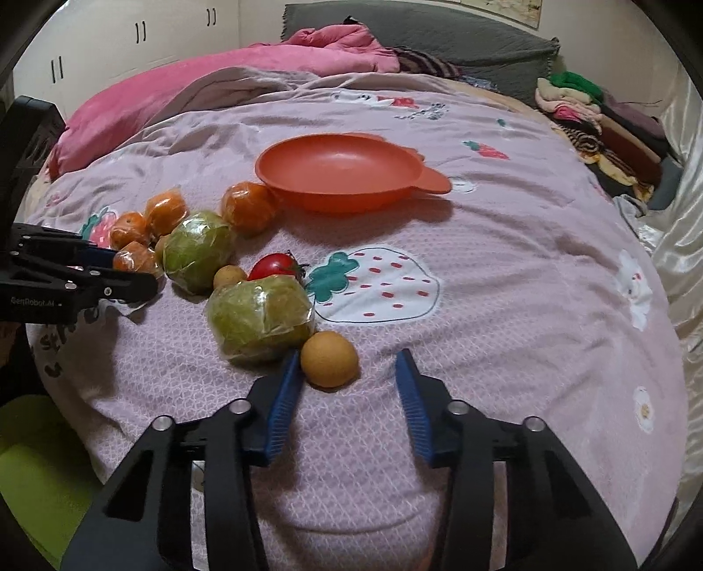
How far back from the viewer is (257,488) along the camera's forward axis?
0.260ft

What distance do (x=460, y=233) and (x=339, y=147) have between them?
15.7 cm

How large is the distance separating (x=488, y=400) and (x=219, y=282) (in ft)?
0.511

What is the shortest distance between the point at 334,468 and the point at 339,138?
0.917 feet

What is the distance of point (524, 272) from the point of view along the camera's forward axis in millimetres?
158

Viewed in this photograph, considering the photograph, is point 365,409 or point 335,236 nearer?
point 365,409

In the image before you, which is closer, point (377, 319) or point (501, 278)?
point (377, 319)

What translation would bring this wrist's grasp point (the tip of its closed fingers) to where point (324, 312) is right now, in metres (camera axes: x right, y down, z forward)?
(-0.014, -0.025, 0.007)

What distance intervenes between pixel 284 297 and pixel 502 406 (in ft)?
0.370

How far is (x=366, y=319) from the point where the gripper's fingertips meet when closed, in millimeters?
23

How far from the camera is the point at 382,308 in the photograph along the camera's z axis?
13.7cm

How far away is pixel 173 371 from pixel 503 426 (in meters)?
0.140

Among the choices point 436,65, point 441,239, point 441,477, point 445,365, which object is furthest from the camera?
point 436,65

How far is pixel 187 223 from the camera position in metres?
0.144

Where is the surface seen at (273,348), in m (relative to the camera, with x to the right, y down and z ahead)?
(-0.032, 0.025, 0.109)

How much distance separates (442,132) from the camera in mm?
319

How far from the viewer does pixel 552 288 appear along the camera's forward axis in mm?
151

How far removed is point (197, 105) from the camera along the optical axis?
1.160ft

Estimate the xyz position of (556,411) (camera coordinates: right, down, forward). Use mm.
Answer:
(110, 65, 100)

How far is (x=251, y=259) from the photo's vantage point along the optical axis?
165 millimetres

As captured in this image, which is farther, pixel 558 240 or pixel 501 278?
pixel 558 240

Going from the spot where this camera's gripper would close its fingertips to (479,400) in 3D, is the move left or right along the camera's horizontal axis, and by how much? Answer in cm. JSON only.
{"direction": "right", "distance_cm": 5.8}

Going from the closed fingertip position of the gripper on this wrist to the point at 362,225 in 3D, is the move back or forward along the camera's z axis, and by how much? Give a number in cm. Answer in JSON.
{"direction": "forward", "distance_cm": 4.4}

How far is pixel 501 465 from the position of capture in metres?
0.082

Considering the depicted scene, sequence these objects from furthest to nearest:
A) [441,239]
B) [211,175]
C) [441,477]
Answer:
[211,175] → [441,239] → [441,477]

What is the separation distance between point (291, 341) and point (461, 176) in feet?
0.719

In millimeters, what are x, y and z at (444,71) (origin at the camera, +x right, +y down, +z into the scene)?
(573, -1300, 1135)
